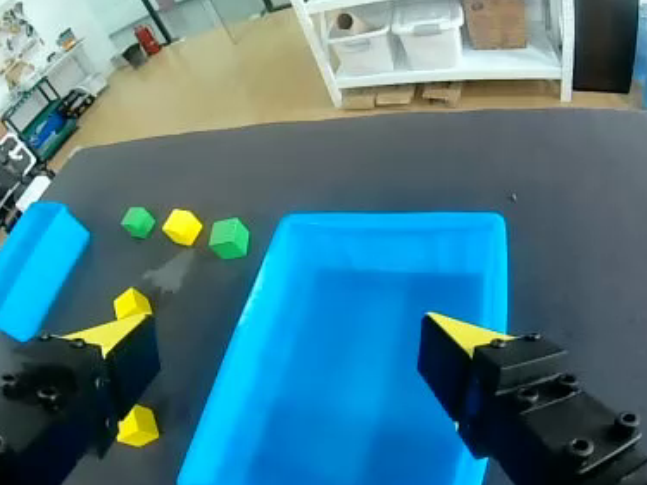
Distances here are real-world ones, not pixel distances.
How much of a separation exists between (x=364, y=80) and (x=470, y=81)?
50.4 centimetres

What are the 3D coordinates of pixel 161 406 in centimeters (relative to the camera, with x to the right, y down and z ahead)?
(-15.2, 16.5, 30.4)

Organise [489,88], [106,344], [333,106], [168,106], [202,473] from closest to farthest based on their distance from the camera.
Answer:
[106,344], [202,473], [489,88], [333,106], [168,106]

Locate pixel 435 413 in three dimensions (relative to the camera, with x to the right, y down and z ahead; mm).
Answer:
(79, 122, 228)

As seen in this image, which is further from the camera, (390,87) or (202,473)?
(390,87)

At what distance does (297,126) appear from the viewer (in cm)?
48.4

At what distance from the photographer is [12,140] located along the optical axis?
2858 mm

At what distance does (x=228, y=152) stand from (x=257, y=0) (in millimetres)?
3366

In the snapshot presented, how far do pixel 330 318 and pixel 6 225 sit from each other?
3.587 meters

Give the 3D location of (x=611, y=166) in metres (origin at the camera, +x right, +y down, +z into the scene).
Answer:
(0.289, -0.062, 0.274)

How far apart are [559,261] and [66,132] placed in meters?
4.652

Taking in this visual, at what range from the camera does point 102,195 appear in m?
0.584

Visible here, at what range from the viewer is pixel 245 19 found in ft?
10.540

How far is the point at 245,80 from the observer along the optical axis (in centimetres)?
233.5

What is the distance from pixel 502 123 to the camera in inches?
13.97

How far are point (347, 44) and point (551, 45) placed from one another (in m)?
0.937

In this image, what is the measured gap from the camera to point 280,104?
1965mm

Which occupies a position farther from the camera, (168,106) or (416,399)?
(168,106)

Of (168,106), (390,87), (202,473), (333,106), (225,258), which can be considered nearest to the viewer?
(202,473)

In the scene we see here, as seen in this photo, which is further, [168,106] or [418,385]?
[168,106]

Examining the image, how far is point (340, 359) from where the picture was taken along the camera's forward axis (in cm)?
27.7

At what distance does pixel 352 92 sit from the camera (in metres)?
1.671

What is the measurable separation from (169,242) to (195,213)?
0.052m
